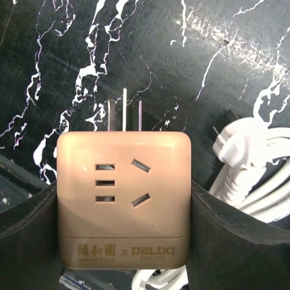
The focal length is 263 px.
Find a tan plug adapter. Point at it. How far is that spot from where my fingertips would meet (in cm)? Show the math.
Where the fingertips would meet: at (124, 181), depth ≈ 14.9 cm
Tan plug adapter: at (123, 175), depth ≈ 10.0 cm
Ahead = object depth - fingertip depth = 10.0 - 14.9 = -4.9 cm
Right of the fingertips ≈ 0.0 cm
Down from the fingertips ≈ -0.8 cm
Total distance = sqrt(ahead^2 + right^2 + down^2) = sqrt((-4.9)^2 + 0.0^2 + (-0.8)^2) = 5.0 cm
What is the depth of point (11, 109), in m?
0.227
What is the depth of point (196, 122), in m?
0.197
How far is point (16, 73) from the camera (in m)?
0.217
